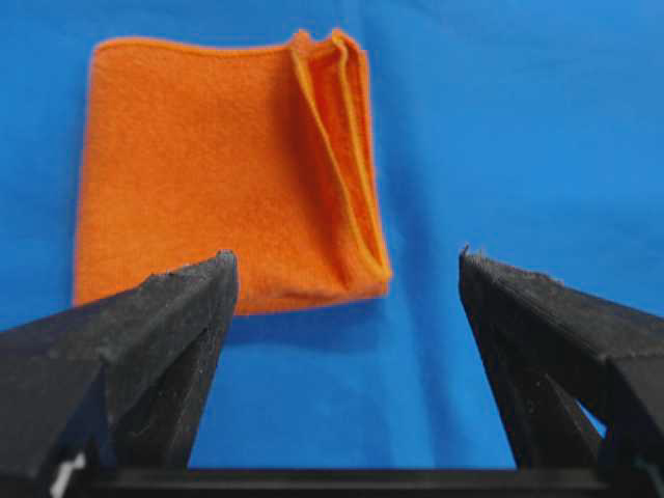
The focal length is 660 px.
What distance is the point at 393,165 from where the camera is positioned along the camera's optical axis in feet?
1.115

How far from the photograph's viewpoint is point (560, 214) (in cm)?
33.2

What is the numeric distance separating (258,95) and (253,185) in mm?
52

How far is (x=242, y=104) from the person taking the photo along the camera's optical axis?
343 mm

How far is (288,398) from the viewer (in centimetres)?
29.8

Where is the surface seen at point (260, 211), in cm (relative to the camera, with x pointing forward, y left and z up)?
(32.1, 2.9, 1.6)

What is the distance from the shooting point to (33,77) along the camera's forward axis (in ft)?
1.168

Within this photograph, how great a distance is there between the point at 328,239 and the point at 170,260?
7.6 centimetres

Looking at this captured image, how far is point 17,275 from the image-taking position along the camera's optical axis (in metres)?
0.316

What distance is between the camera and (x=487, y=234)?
12.88 inches

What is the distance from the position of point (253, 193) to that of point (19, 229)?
117 mm

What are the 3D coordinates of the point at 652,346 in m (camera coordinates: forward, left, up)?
(0.087, -0.044, -0.013)

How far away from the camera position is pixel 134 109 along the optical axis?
0.340m

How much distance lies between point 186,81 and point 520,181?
7.14 inches

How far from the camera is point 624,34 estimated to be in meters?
0.372

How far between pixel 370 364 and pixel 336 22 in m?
0.193

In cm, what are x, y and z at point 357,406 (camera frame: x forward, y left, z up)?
(29.7, -1.7, -7.3)

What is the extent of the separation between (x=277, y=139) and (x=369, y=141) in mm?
47
